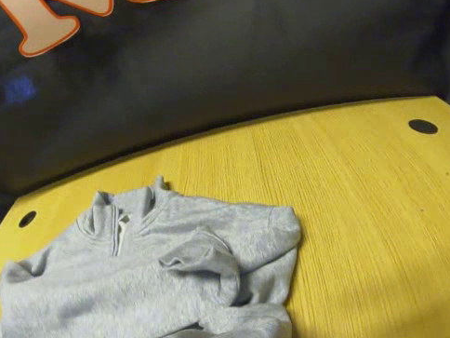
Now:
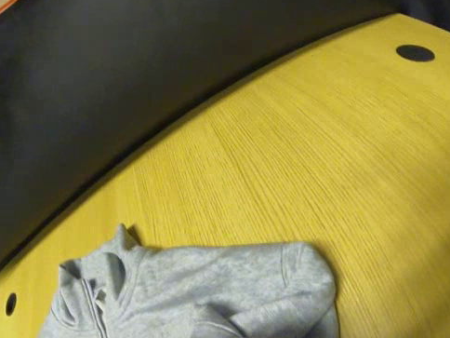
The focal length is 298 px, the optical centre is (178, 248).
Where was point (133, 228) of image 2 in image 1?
[168, 182]
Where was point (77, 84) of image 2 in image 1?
[177, 71]
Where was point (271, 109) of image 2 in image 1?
[298, 135]
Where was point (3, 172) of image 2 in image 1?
[88, 111]
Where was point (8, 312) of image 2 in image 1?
[22, 225]
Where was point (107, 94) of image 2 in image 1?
[192, 86]
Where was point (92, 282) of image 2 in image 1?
[120, 210]
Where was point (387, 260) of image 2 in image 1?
[338, 233]
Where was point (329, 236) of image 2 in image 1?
[305, 212]
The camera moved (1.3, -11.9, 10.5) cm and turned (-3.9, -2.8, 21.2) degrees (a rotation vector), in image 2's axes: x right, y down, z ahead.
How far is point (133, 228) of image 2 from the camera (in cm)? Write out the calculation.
Same point in image 1: (168, 182)
Lens distortion: too large to triangulate
Depth ~ 39.5 cm
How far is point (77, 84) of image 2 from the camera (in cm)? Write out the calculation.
Same point in image 1: (177, 71)
Lens distortion: too large to triangulate
Depth ~ 29.2 cm
